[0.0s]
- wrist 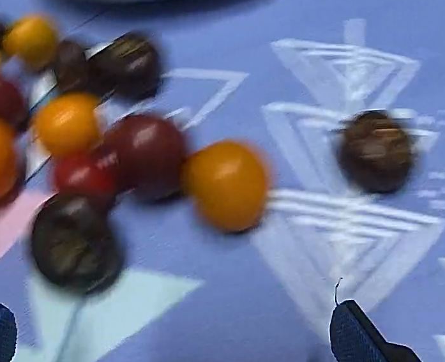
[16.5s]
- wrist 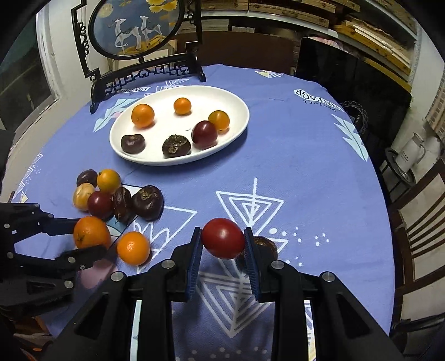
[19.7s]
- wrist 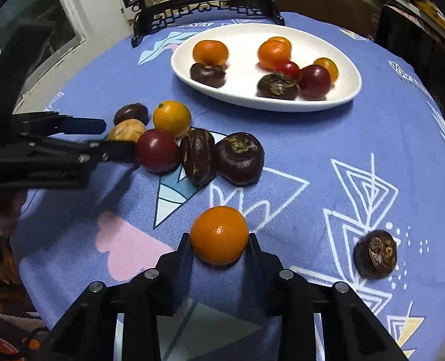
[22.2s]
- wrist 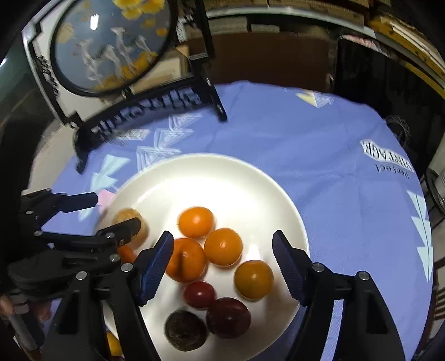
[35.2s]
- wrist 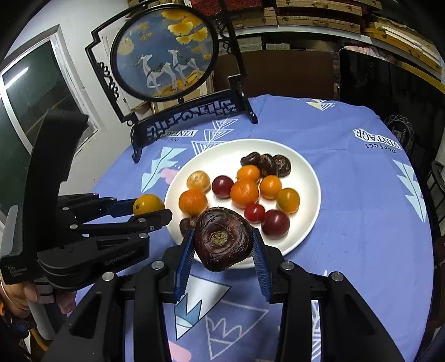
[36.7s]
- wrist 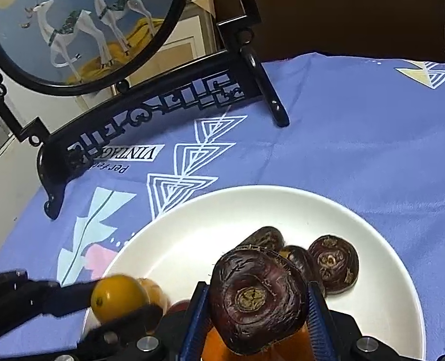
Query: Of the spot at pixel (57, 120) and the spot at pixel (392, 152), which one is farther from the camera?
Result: Farther: the spot at pixel (57, 120)
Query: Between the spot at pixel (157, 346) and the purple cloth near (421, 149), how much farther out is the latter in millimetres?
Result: It's 175mm farther away.
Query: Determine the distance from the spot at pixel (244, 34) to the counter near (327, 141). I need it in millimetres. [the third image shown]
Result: Looks like 253mm.
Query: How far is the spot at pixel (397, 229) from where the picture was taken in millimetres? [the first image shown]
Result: It's roughly 166mm from the lens.
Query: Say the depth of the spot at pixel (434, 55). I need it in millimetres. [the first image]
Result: Roughly 215mm.
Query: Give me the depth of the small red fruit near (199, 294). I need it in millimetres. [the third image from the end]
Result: The camera is 130mm from the small red fruit near (199, 294).
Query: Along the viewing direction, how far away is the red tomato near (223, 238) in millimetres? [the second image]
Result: It's roughly 107mm from the lens.
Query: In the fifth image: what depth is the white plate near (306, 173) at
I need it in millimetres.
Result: It's about 263mm away.
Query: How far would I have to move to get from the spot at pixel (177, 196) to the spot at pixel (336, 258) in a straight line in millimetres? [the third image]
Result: About 136mm, straight-line.
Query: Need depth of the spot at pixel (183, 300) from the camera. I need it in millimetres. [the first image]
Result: About 158mm.
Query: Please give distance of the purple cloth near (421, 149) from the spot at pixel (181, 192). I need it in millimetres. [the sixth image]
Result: I'd say 265mm.
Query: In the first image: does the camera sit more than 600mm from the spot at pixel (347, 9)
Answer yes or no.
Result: No
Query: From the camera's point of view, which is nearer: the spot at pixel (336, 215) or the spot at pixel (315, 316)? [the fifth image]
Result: The spot at pixel (315, 316) is in front.
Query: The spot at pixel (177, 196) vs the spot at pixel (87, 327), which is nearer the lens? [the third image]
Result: The spot at pixel (87, 327), it seems.
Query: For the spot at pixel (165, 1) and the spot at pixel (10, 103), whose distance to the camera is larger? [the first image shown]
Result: The spot at pixel (165, 1) sits farther back.
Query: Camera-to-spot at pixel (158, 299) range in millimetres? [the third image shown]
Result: The camera is 61mm from the spot at pixel (158, 299).
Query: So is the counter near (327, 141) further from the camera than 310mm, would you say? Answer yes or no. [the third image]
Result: No
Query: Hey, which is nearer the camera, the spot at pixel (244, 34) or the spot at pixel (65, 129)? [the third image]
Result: Should be the spot at pixel (65, 129).
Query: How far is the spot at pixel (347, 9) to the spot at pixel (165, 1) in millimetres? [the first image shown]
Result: Close to 126mm.
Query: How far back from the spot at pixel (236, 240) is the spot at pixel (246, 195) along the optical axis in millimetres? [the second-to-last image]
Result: It's 141mm farther away.
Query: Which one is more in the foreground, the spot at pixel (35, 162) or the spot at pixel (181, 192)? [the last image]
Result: That would be the spot at pixel (181, 192).
